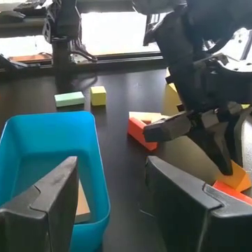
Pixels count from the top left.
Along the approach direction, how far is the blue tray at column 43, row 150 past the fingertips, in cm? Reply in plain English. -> The approach-axis offset between the TCP and the blue tray at column 43, row 150 is 23.6 cm.
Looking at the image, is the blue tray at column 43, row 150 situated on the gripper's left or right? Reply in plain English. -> With the gripper as reference, the blue tray at column 43, row 150 sits to the left.
